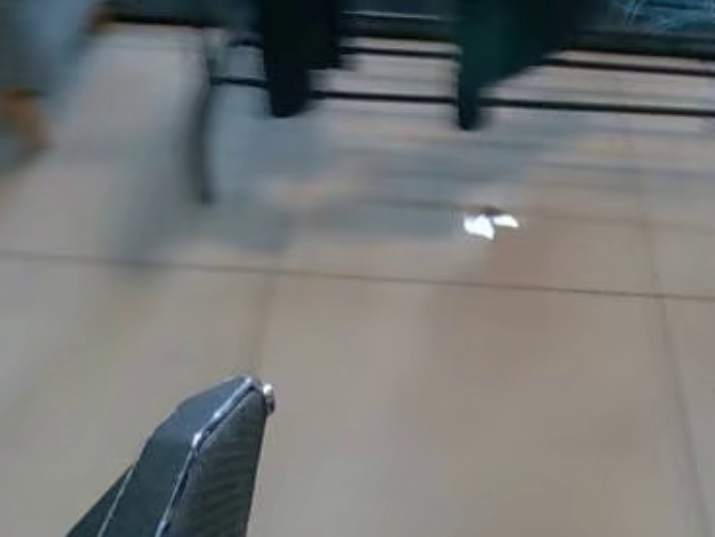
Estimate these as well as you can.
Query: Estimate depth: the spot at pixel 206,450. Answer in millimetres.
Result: Approximately 86 millimetres.
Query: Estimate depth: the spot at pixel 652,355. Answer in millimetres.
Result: Approximately 993 millimetres.
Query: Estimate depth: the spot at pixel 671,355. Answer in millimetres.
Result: Approximately 994 millimetres.
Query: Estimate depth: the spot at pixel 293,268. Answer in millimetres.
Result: Approximately 1081 millimetres.
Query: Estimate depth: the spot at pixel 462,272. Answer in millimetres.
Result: Approximately 1083 millimetres.
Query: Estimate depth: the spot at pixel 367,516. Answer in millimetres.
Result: Approximately 866 millimetres.
